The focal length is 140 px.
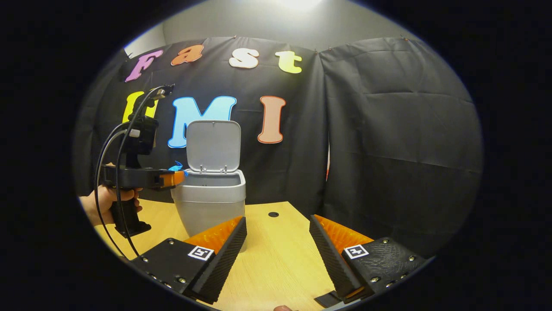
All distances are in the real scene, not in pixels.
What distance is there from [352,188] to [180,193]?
73.4 cm

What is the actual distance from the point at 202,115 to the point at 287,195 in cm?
74.2

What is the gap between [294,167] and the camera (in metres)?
0.85

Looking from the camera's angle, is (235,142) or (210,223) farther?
(235,142)

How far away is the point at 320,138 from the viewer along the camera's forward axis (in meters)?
0.79

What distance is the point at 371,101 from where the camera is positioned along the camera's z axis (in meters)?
0.50

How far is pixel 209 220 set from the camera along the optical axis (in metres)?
0.30

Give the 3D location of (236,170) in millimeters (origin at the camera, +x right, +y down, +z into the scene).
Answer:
(-148, 45, 487)

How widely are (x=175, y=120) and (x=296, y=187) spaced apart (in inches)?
33.02

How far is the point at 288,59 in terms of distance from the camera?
0.71 metres

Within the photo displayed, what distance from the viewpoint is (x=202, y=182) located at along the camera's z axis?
44.4cm

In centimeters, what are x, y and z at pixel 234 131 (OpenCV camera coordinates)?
(-14.6, -10.9, 44.6)

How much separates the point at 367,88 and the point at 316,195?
0.79 m

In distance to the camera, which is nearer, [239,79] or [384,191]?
[384,191]

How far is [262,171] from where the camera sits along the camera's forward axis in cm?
79.1

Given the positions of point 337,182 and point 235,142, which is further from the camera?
point 337,182

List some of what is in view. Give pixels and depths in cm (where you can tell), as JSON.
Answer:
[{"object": "bin", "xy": [211, 203], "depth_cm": 29.2}, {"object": "blue paper", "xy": [176, 167]}, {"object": "wooden table", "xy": [276, 259], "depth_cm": 31.4}]

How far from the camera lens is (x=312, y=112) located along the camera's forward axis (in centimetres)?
78.7
